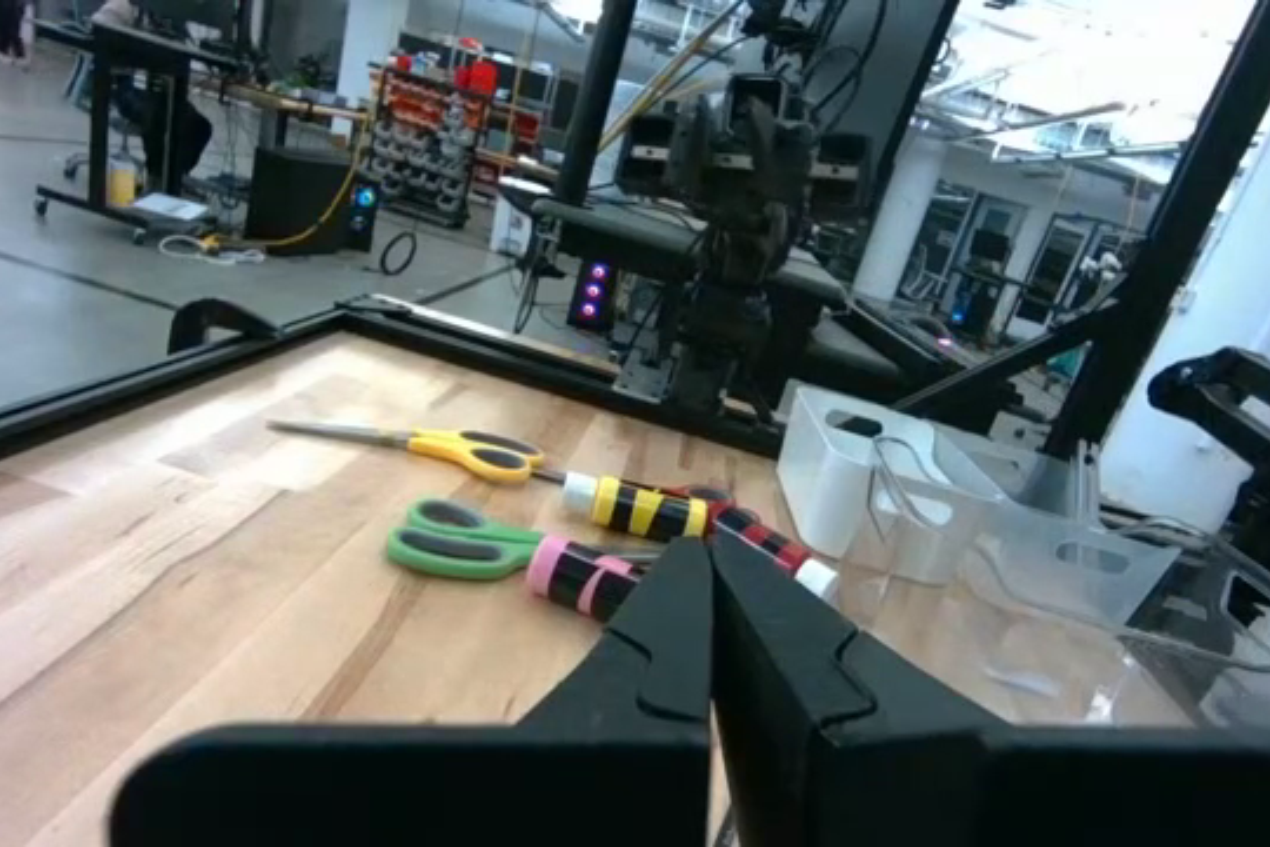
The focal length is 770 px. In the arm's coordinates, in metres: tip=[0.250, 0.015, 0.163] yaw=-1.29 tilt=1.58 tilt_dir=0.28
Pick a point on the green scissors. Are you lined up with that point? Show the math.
Green scissors: pixel (457, 544)
Spot straight below the gripper: below the image
Gap right in the image: about -0.070 m
Gap up in the image: about 0.285 m
Image right, in the arm's axes = (cos(yaw), sin(yaw)) = (cos(-1.29), sin(-1.29)) = (0.277, -0.961)
Image up, in the arm's axes = (-sin(yaw), cos(yaw)) = (0.961, 0.277)
Move = gap right * image right + gap up * image up = -0.070 * (0.277, -0.961) + 0.285 * (0.961, 0.277) = (0.254, 0.146) m
New position = tip + move = (0.250, 0.015) + (0.254, 0.146) = (0.504, 0.161) m
Length of the move = sqrt(0.254^2 + 0.146^2) = 0.293 m
Lined up (within 0.02 m)? 0.293 >= 0.02, so no
